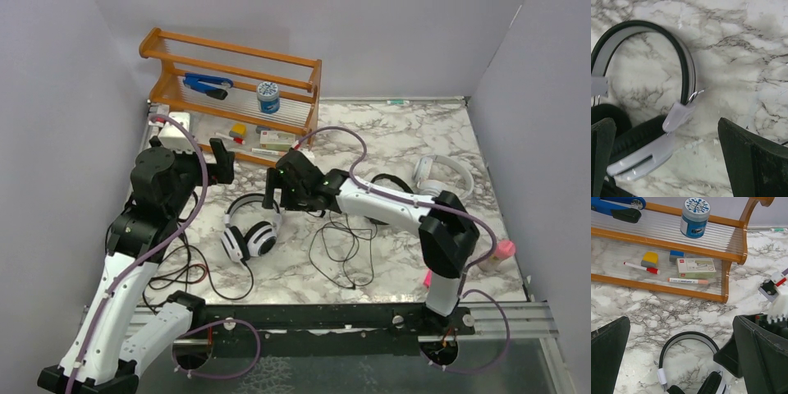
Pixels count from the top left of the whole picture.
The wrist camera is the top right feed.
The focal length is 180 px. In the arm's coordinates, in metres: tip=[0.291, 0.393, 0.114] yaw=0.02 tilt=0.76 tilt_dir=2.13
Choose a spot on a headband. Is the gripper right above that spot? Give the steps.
Headband: at (635, 30)
Where the gripper would land: (687, 106)
Gap right in the picture ≈ -0.082 m
Gap up in the picture ≈ 0.087 m
Picture right, in the arm's axes = (cos(yaw), sin(yaw)) = (cos(0.02), sin(0.02)) = (1.000, 0.020)
Picture up, in the arm's axes = (-sin(yaw), cos(yaw)) = (-0.020, 1.000)
Move = gap right * picture right + gap up * picture up = -0.082 * (1.000, 0.020) + 0.087 * (-0.020, 1.000) = (-0.084, 0.085) m
New position = tip + move = (0.291, 0.393) + (-0.084, 0.085) = (0.207, 0.478) m
Distance to move = sqrt((-0.084)^2 + 0.085^2) = 0.120 m
Lined up (within 0.02 m)? 0.120 >= 0.02, so no
